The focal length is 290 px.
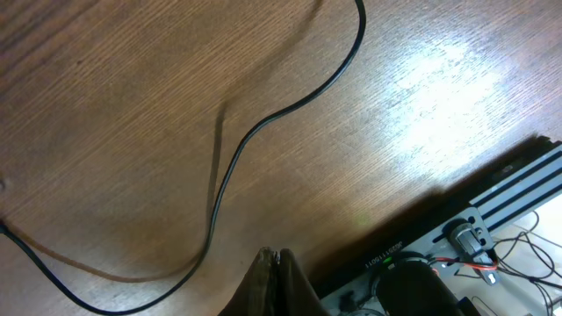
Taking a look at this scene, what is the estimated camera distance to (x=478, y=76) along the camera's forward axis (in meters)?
0.254

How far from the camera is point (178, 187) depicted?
25.8 cm

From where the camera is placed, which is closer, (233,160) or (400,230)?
(233,160)

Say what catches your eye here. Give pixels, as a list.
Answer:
- cable (212, 221)

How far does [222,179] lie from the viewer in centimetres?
26.1

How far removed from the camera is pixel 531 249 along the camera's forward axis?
33.0cm

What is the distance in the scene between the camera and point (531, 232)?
1.053 feet

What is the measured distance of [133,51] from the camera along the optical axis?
21.2 centimetres

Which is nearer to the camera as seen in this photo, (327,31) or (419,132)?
(327,31)

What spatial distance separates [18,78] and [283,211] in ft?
0.784

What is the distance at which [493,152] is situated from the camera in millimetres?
287

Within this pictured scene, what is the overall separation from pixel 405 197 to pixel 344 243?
0.080 m

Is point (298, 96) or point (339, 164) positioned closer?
point (298, 96)

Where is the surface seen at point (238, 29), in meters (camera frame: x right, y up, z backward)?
(-0.030, 0.097, -0.215)

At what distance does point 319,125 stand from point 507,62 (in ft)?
0.586

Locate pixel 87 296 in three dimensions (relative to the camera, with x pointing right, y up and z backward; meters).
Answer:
(-0.197, -0.144, -0.291)

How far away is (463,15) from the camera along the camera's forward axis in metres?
0.232

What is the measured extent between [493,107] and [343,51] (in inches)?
6.28
